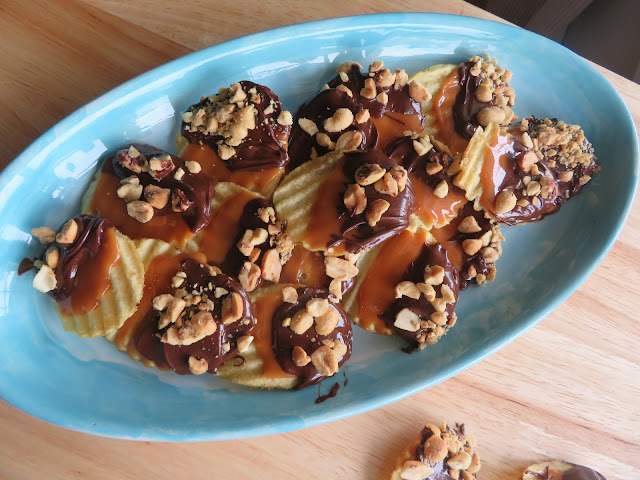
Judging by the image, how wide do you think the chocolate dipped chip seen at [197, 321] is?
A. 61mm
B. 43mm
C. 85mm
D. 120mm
B.
